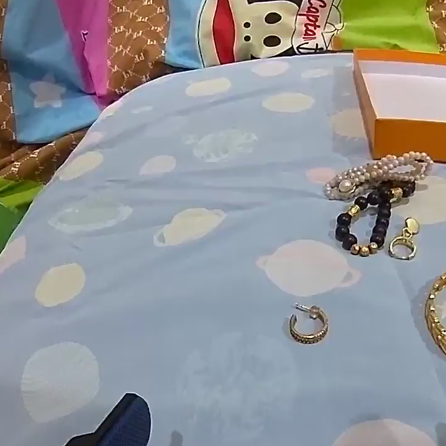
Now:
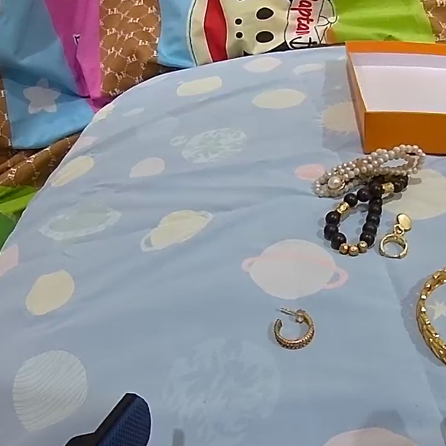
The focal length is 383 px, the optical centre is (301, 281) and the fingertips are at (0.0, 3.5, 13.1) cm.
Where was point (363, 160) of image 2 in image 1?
[373, 165]
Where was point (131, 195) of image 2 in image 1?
[142, 191]
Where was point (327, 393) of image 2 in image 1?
[341, 386]
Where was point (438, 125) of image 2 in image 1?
[445, 134]
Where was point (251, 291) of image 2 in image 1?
[266, 287]
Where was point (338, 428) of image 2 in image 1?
[354, 419]
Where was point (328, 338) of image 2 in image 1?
[342, 333]
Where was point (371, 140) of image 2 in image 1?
[380, 146]
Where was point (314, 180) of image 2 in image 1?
[324, 183]
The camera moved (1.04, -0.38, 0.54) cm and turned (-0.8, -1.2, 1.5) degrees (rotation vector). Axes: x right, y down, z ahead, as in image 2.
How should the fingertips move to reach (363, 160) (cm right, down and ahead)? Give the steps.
Same point in image 1: (373, 165)
Lens distortion: small
Without the rotation = (373, 165) rotated by (0.8, 1.2, -1.5) degrees = (379, 157)
Disparity in x = 379 − 363 = 16 px
Pixels from centre = 379 − 301 = 78 px
Depth = (focal length × move right − pixels from centre × move ahead) ÷ disparity = (383 × 1.04 − 78 × 0.54) ÷ 16 = (398.32 − 42.12) ÷ 16 = 356.2 ÷ 16 = 22.3 cm
Right of the camera ≈ 3.8 cm
Down from the camera ≈ -7.3 cm
From the fingertips = (right, down, depth) − fingertips = (3.8, -7.3, 22.3) − (0.0, 3.5, 13.1) = (3.8, -10.8, 9.2) cm
Would the fingertips close on that exact spot? no
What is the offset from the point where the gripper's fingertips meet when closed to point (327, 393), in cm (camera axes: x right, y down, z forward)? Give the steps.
Same point in image 1: (341, 386)
Lens distortion: small
Without the rotation = (341, 386) rotated by (0.8, 1.2, -1.5) degrees = (352, 379)
Disparity in x = 352 − 327 = 25 px
Pixels from centre = 352 − 301 = 51 px
Depth = (focal length × move right − pixels from centre × move ahead) ÷ disparity = (383 × 1.04 − 51 × 0.54) ÷ 25 = (398.32 − 27.54) ÷ 25 = 370.78 ÷ 25 = 14.8 cm
Right of the camera ≈ 1.0 cm
Down from the camera ≈ 4.5 cm
From the fingertips = (right, down, depth) − fingertips = (1.0, 4.5, 14.8) − (0.0, 3.5, 13.1) = (1.0, 1.0, 1.7) cm
Would the fingertips close on that exact spot? maybe
